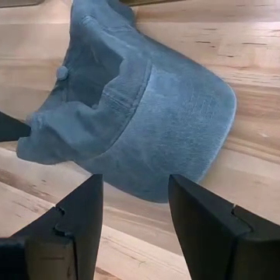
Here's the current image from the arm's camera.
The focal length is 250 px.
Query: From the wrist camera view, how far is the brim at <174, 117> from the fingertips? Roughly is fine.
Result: 10 cm.
